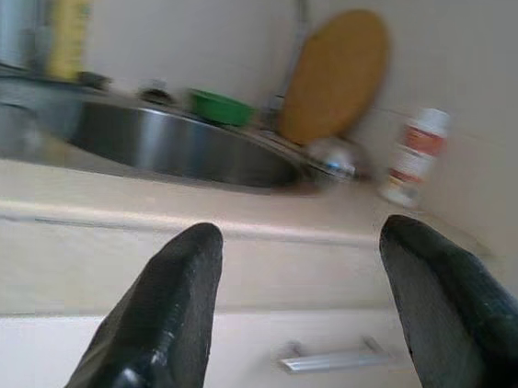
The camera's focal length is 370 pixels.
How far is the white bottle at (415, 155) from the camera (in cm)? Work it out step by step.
True span ≈ 12.8 cm
Endpoints: (395, 202), (437, 109)
Span in pixels = √((437 - 395)² + (202 - 109)²) = 102 px
Distance from the camera = focal length × true span / span in pixels = 370 × 12.8 / 102 = 46.4 cm
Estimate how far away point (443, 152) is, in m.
0.526
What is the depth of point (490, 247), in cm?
45.1
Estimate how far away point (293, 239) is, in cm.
30.3
